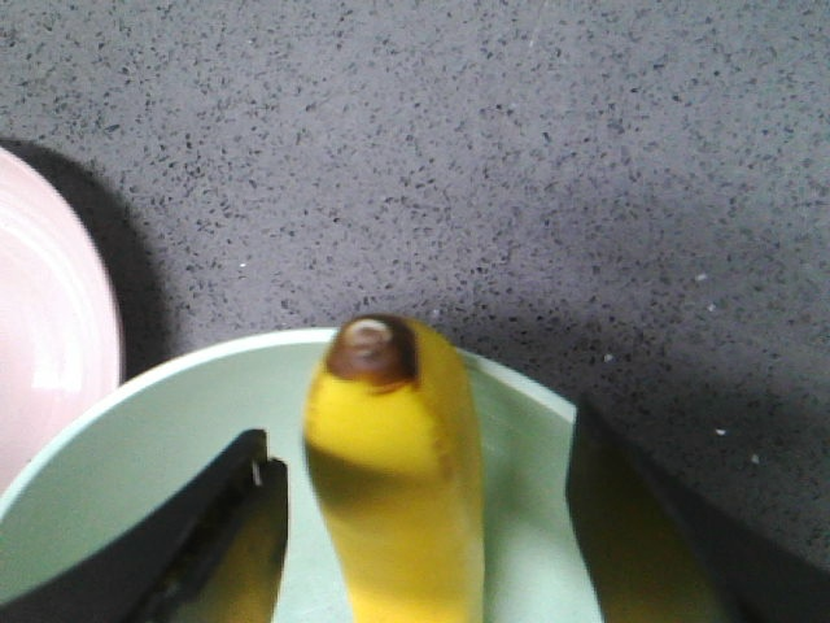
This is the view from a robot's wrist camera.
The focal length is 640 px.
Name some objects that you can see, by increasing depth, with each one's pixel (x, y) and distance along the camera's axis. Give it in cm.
- yellow toy banana: [393, 448], 12.2 cm
- light green plate: [134, 449], 17.3 cm
- pink plate: [61, 351], 25.1 cm

